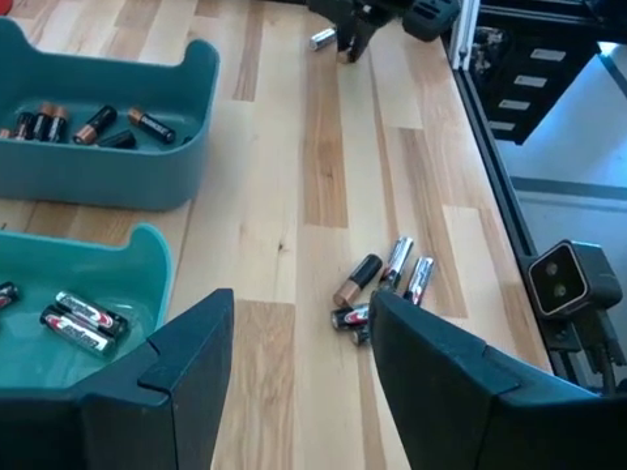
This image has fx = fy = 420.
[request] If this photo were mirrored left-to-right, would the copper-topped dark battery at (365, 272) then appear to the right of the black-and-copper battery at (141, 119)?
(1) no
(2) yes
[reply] (1)
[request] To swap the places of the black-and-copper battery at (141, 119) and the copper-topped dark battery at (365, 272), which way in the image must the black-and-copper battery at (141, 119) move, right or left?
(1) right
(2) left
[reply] (1)
